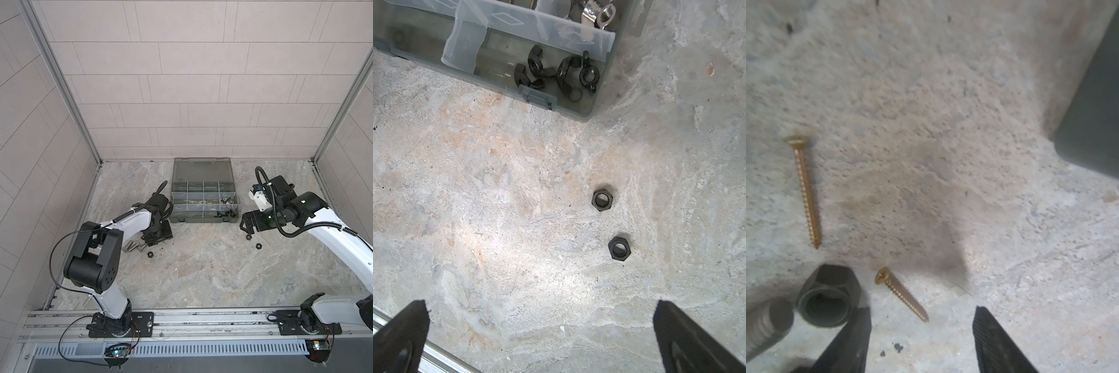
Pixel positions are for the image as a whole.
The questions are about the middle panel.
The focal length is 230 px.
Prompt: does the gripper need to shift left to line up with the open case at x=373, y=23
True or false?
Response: true

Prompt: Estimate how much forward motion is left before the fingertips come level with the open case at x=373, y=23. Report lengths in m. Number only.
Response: 0.283

